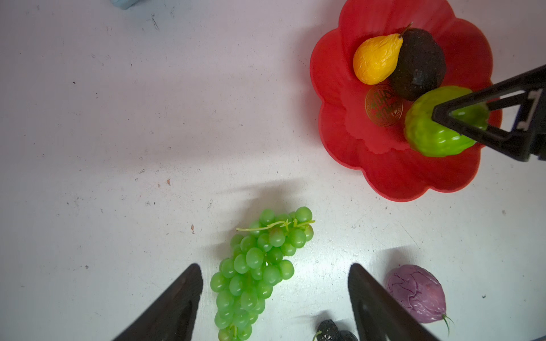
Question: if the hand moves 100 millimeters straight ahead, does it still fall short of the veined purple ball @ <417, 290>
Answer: No

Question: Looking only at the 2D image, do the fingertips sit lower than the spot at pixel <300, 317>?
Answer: No

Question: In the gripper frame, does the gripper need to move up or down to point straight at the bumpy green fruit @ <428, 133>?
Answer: Up

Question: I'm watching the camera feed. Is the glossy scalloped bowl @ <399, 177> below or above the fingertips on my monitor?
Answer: Above

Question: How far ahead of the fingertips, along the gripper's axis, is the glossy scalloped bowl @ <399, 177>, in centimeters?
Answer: Around 15.4 centimeters

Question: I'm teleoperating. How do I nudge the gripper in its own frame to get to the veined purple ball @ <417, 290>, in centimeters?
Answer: 17.1 centimeters to the right, 13.6 centimeters down and 7.8 centimeters forward

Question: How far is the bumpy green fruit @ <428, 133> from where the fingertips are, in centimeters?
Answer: Around 23.2 centimeters

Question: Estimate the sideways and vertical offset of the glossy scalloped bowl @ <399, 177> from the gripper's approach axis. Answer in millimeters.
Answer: 165 millimeters to the right and 34 millimeters down

